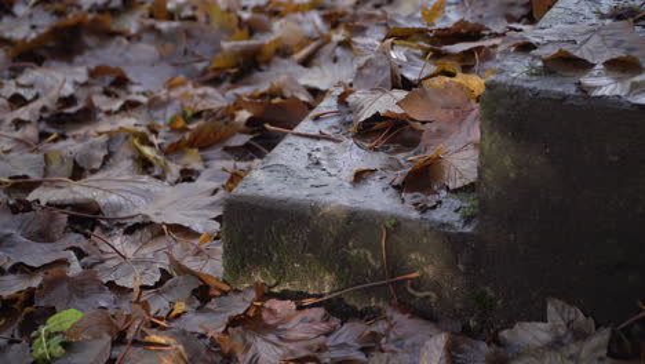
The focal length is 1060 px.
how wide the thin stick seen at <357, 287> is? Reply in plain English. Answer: Something like 0.4 centimetres.
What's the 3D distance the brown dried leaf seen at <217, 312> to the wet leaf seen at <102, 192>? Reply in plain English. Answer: Close to 31.7 centimetres.
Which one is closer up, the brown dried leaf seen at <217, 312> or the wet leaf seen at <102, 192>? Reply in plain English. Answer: The closer one is the brown dried leaf.
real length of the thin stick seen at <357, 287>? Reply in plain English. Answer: close to 12.8 centimetres
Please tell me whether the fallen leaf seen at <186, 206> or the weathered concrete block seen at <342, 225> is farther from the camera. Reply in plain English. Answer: It would be the fallen leaf.
